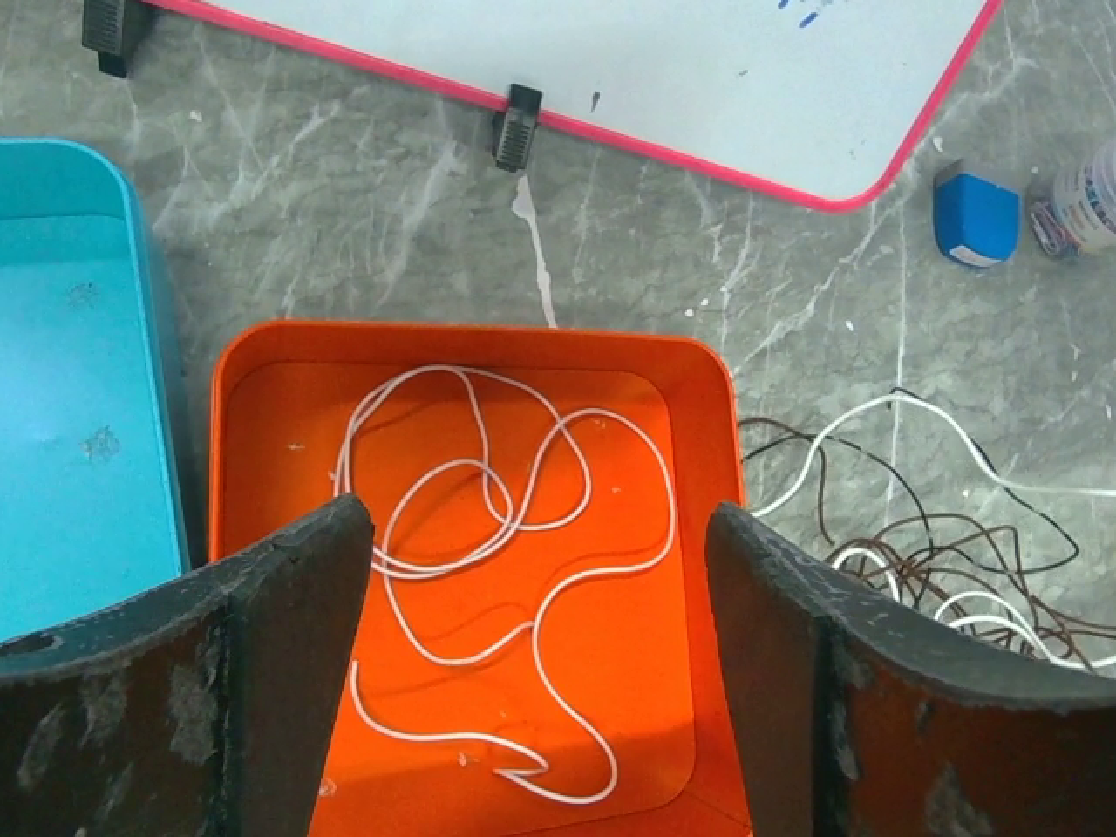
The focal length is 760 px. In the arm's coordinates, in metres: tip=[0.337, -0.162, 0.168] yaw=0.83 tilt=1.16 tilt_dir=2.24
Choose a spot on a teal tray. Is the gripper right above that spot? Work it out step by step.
Teal tray: at (6, 400)
Spot straight below the gripper: (415, 558)
Gap right in the picture ≈ -0.144 m
Gap up in the picture ≈ 0.049 m
Picture right, in the arm's axes = (cos(yaw), sin(yaw)) = (cos(0.83), sin(0.83)) = (0.675, 0.738)
Picture up, in the arm's axes = (-sin(yaw), cos(yaw)) = (-0.738, 0.675)
Move = gap right × picture right + gap up × picture up = -0.144 × (0.675, 0.738) + 0.049 × (-0.738, 0.675) = (-0.133, -0.073) m
Goal = tip + move = (0.337, -0.162) + (-0.133, -0.073) = (0.204, -0.235) m
Length of the move = √((-0.133)² + (-0.073)²) = 0.152 m
Lined up (within 0.02 m)? 0.152 ≥ 0.02, so no
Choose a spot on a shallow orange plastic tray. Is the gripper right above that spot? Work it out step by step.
Shallow orange plastic tray: at (626, 626)
Spot straight below the gripper: (415, 558)
Gap right in the picture ≈ 0.089 m
Gap up in the picture ≈ -0.024 m
Picture right, in the arm's axes = (cos(yaw), sin(yaw)) = (cos(0.83), sin(0.83)) = (0.675, 0.738)
Picture up, in the arm's axes = (-sin(yaw), cos(yaw)) = (-0.738, 0.675)
Move = gap right × picture right + gap up × picture up = 0.089 × (0.675, 0.738) + (-0.024) × (-0.738, 0.675) = (0.078, 0.049) m
Goal = tip + move = (0.337, -0.162) + (0.078, 0.049) = (0.415, -0.113) m
Length of the move = √(0.078² + 0.049²) = 0.092 m
Lined up (within 0.02 m)? 0.092 ≥ 0.02, so no
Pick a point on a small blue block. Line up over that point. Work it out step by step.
Small blue block: at (977, 201)
Spot straight below the gripper: (415, 558)
Gap right in the picture ≈ 0.286 m
Gap up in the picture ≈ 0.200 m
Picture right, in the arm's axes = (cos(yaw), sin(yaw)) = (cos(0.83), sin(0.83)) = (0.675, 0.738)
Picture up, in the arm's axes = (-sin(yaw), cos(yaw)) = (-0.738, 0.675)
Move = gap right × picture right + gap up × picture up = 0.286 × (0.675, 0.738) + 0.200 × (-0.738, 0.675) = (0.045, 0.346) m
Goal = tip + move = (0.337, -0.162) + (0.045, 0.346) = (0.382, 0.184) m
Length of the move = √(0.045² + 0.346²) = 0.349 m
Already lined up (within 0.02 m)? 0.349 ≥ 0.02, so no
